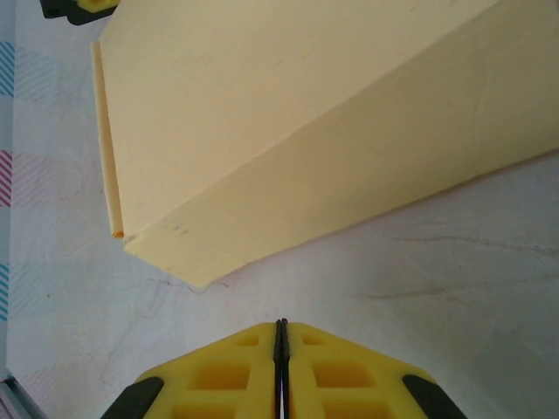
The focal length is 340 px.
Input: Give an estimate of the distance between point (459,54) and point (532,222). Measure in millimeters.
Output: 47 millimeters
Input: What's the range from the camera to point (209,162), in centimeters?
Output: 10.3 centimeters
